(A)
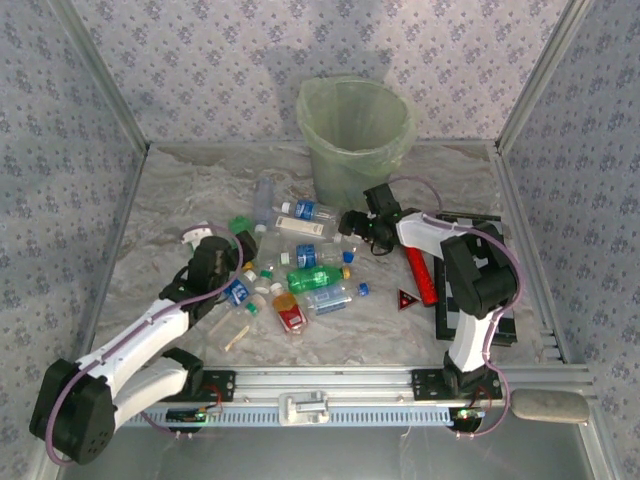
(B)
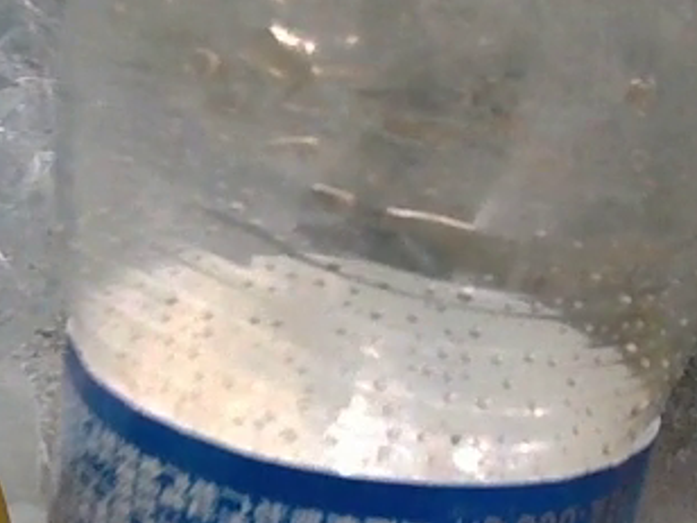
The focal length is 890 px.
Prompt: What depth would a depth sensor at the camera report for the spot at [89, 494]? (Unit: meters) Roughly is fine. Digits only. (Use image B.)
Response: 0.07

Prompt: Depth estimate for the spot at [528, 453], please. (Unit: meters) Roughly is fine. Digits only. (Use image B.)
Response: 0.07

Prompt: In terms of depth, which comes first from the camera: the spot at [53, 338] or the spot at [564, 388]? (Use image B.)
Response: spot at [564, 388]

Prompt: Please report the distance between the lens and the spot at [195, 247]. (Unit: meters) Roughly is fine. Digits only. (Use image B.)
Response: 0.07

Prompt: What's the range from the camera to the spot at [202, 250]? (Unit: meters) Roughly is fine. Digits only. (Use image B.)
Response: 0.07

